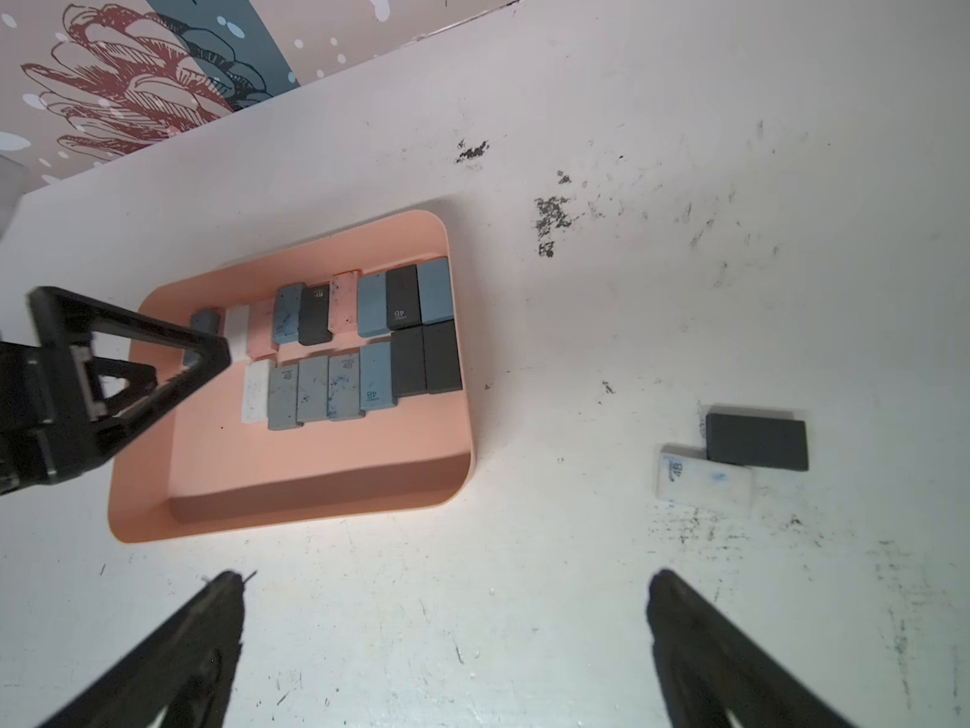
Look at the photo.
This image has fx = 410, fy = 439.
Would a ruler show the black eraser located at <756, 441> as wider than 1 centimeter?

yes

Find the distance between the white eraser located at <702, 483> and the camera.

22.3 centimeters from the camera.

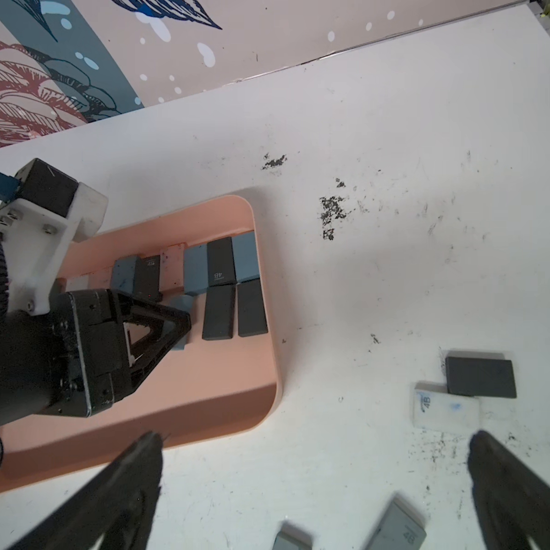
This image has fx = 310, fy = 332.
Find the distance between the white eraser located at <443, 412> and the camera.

22.1 centimeters from the camera.

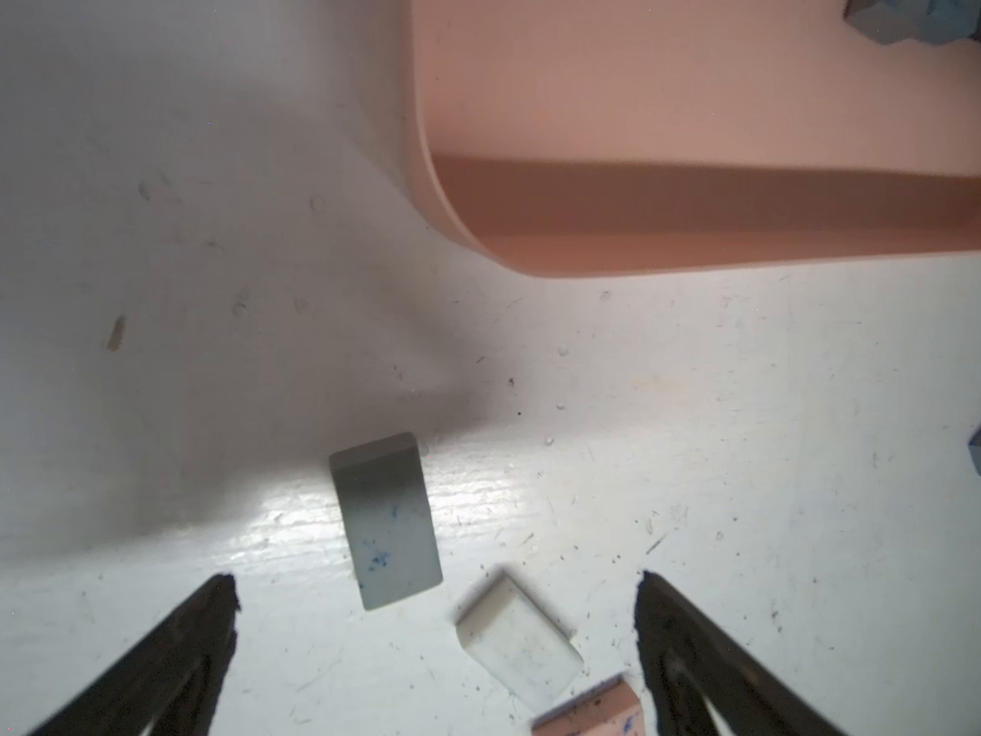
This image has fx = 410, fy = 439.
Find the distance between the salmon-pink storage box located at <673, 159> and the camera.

12.7 centimeters from the camera.

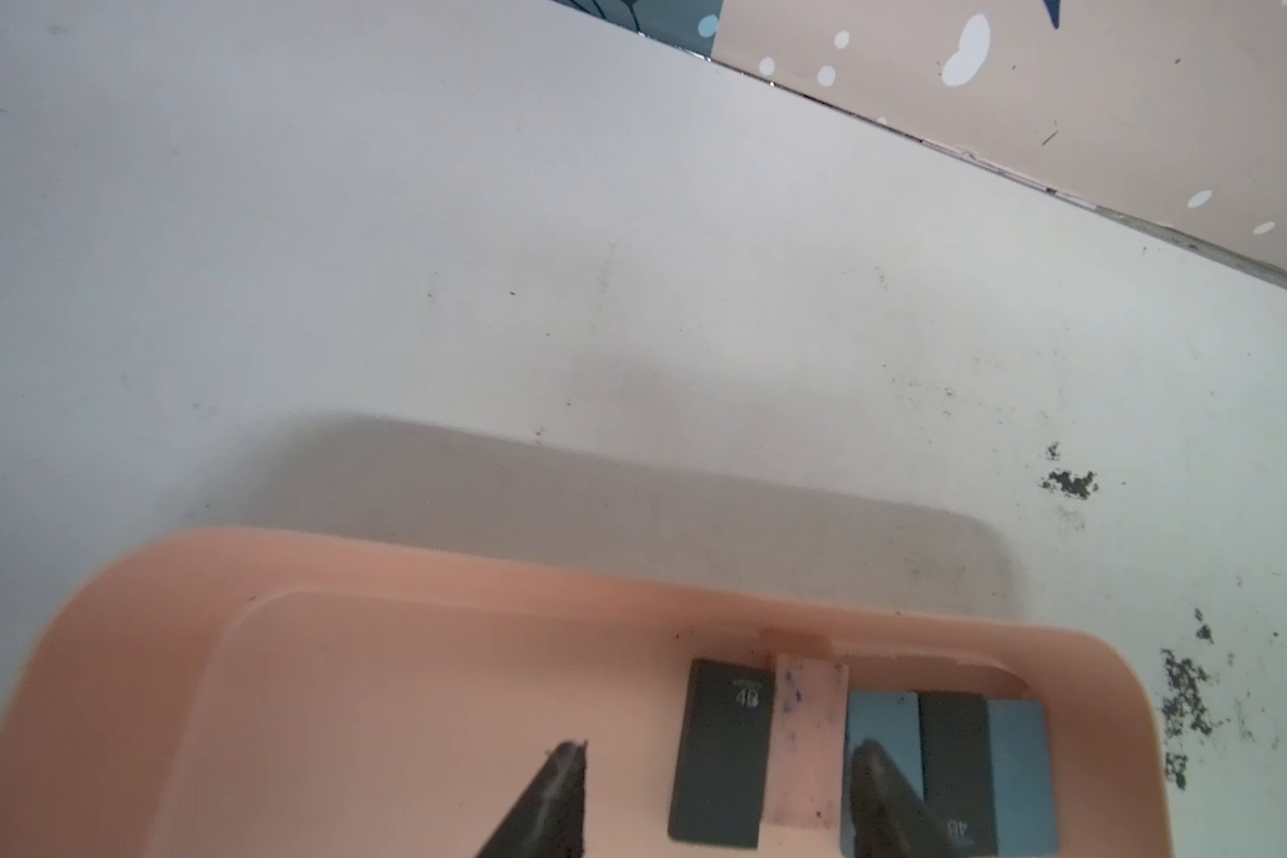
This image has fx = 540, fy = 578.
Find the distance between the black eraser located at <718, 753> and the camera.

15.4 centimeters from the camera.

